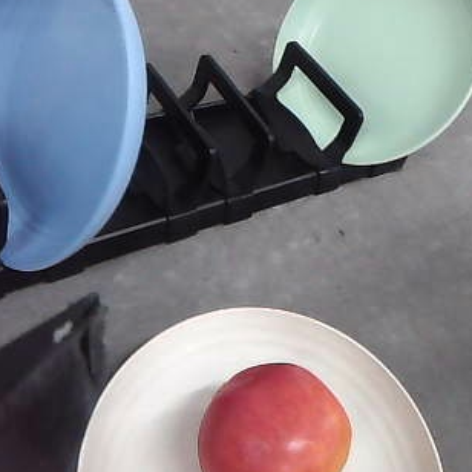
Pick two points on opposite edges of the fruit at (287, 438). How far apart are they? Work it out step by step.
Physical size ≈ 8.0 cm
Edges: (198, 443), (349, 436)
Size in pixels = sqrt((349 - 198)^2 + (443 - 436)^2) = 151 px
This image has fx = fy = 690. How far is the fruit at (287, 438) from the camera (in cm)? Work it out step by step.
Depth = focal length * physical size / size in pixels = 690 * 8.0 / 151 = 36.6 cm
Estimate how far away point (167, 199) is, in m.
0.50
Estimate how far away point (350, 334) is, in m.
0.49
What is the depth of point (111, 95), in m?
0.39
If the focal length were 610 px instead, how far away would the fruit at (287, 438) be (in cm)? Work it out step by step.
Depth = focal length * physical size / size in pixels = 610 * 8.0 / 151 = 32.3 cm
